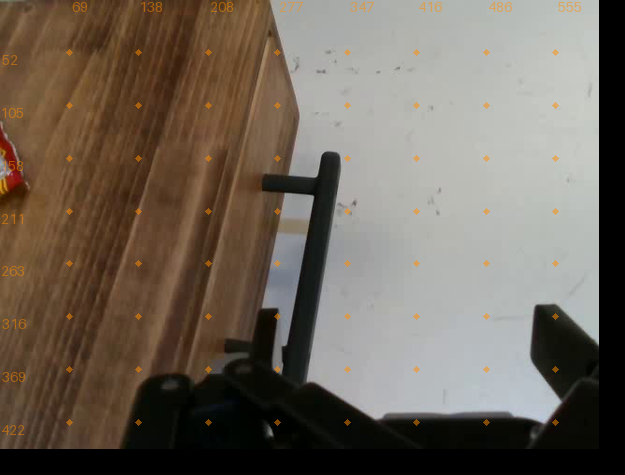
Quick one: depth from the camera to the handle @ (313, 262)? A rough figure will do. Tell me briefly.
Roughly 381 millimeters from the viewpoint.
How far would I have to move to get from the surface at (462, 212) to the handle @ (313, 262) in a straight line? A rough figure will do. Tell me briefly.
Best guess: 147 millimeters.
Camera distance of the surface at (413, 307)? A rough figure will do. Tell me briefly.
430 millimeters, roughly.
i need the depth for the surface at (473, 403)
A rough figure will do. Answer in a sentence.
That's 394 millimeters.
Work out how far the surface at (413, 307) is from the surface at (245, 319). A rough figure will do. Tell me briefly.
Roughly 127 millimeters in a straight line.
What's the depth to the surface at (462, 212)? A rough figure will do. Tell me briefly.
Close to 456 millimeters.
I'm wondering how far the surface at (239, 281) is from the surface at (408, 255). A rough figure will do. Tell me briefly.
Around 143 millimeters, point to point.
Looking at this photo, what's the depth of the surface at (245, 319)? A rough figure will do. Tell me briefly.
Estimated at 405 millimeters.
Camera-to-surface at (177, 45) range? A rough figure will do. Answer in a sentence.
Its depth is about 396 millimeters.
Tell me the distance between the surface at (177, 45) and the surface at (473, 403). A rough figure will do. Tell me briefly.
Straight line: 322 millimeters.
